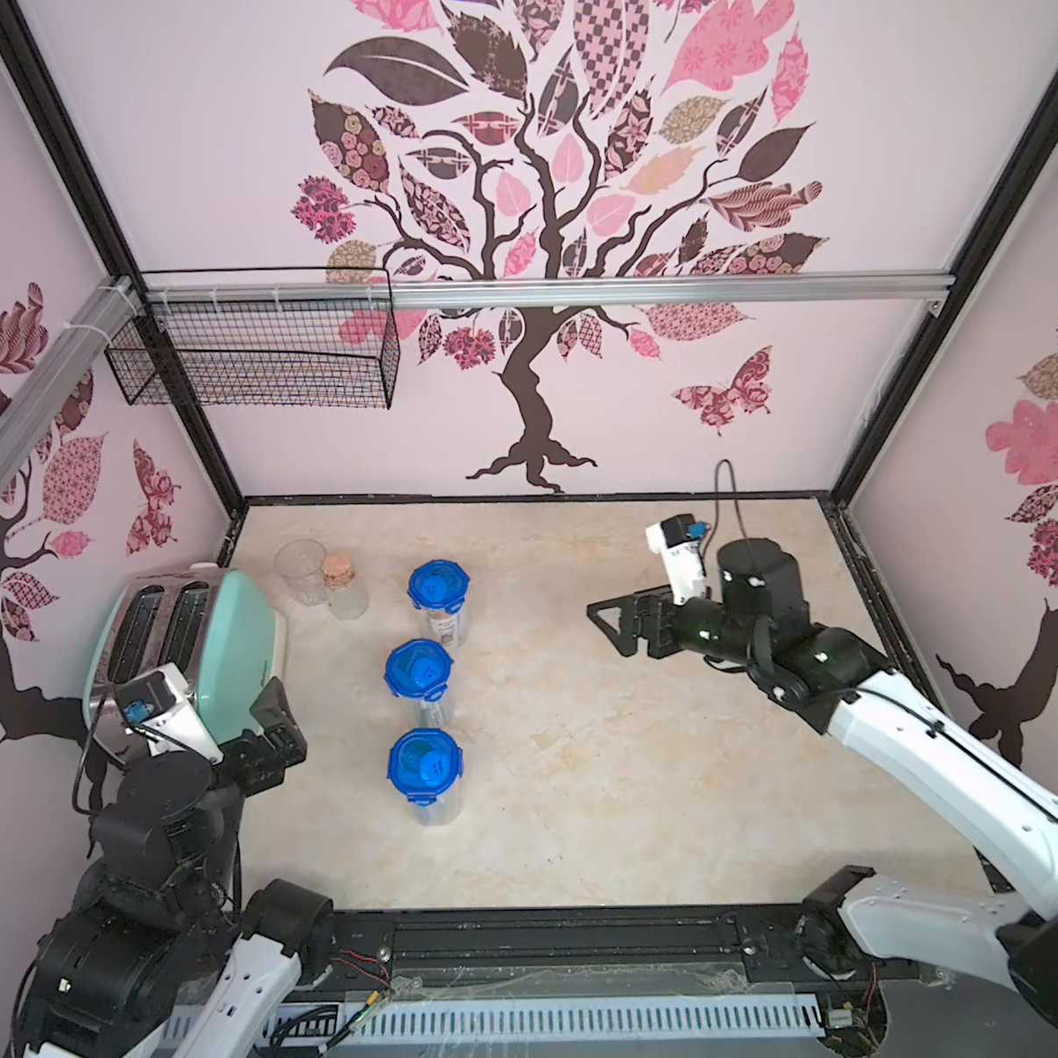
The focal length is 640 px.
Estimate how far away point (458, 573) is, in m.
0.945
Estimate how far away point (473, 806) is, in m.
0.871
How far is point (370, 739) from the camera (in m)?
0.937
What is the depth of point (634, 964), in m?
0.749
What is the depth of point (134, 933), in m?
0.419
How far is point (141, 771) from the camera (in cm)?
43.5
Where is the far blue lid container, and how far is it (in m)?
(441, 589), 0.927 m
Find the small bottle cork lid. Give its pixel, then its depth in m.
(339, 570), 0.993 m
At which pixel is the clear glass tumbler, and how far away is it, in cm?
(301, 562), 108.8 cm
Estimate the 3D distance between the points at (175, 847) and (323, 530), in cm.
82.9
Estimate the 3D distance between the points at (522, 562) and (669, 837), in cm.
50.7
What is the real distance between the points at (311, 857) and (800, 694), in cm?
64.4
